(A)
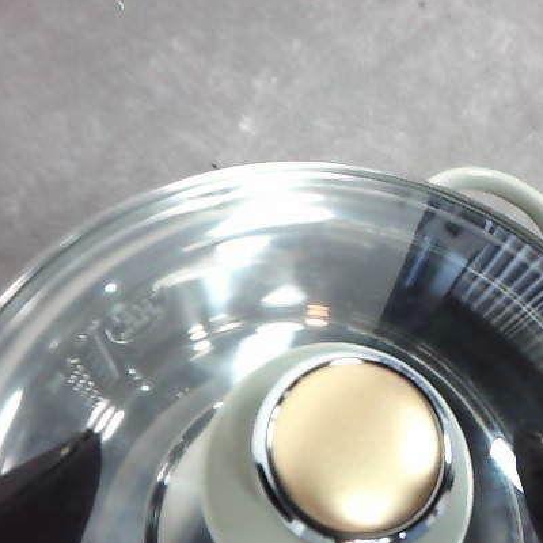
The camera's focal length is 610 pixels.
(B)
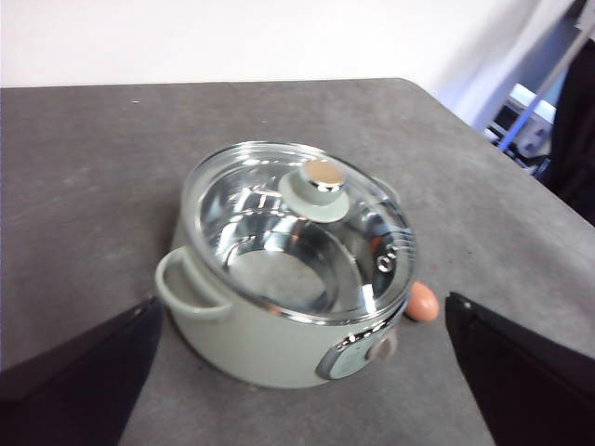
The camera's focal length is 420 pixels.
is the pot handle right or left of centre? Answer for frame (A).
right
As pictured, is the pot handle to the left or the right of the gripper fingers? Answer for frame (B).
left
